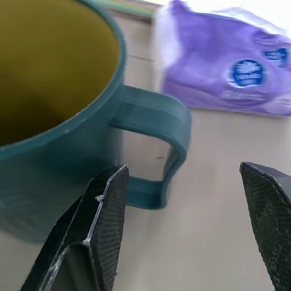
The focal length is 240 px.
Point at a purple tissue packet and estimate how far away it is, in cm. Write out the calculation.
Position in the image: (242, 67)
Endpoints: (224, 109), (251, 25)
Size in pixels = sqrt((251 - 224)**2 + (109 - 25)**2) = 88 px
Real size ~ 6.2 cm
Depth = focal length * real size / size in pixels = 240 * 6.2 / 88 = 16.9 cm
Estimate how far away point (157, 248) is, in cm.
12.0
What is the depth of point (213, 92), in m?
0.179
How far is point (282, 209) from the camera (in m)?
0.067
